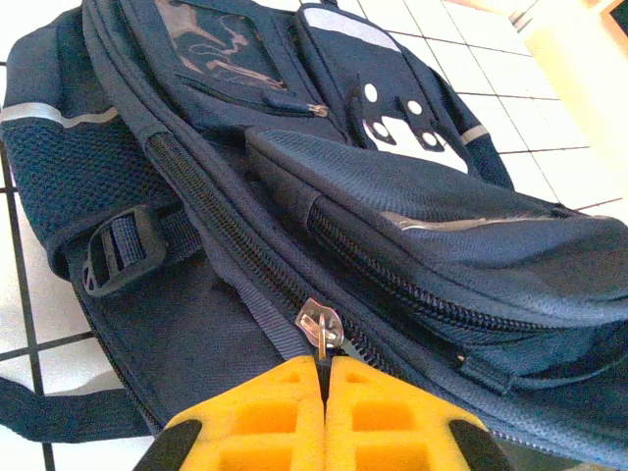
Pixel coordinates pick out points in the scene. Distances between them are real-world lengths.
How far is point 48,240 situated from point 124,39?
11.7 cm

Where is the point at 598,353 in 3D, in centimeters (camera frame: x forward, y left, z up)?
(14.2, -10.6, -4.3)

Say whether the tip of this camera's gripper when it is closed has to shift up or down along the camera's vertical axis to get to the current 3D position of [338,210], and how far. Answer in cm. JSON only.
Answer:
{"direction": "up", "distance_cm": 4.3}

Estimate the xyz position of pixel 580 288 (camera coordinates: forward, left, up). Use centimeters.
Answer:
(10.8, -7.5, -1.4)

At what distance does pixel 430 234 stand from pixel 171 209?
0.155m

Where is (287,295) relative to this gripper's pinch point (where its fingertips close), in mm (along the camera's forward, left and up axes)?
(24, 9, 17)

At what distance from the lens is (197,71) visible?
23.9cm

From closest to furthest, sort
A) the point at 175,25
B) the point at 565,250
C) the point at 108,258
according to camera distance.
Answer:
the point at 565,250 → the point at 108,258 → the point at 175,25

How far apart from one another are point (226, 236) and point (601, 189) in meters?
0.687

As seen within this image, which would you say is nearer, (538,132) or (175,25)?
(175,25)

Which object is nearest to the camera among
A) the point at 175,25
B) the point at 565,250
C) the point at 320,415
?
the point at 320,415

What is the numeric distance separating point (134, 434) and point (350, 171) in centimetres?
17.9

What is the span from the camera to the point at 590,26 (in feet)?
2.252

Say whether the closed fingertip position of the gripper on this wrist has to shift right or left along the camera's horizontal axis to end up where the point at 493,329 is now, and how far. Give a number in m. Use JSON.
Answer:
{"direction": "right", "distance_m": 0.049}

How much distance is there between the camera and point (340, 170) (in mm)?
148

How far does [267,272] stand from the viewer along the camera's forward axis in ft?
0.402

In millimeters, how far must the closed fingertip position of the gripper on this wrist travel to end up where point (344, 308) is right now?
23

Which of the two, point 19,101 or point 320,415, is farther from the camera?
point 19,101

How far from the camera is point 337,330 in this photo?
94mm

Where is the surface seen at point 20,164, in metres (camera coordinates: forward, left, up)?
(0.193, 0.147, 0.037)

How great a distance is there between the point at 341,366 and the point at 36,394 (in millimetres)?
198

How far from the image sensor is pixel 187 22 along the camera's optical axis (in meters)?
0.265

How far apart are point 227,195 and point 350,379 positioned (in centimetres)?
8.2

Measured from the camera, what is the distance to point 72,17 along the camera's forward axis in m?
0.238

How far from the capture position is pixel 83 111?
0.713ft

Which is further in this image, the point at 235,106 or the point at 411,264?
the point at 235,106

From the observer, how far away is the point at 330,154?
0.505 ft
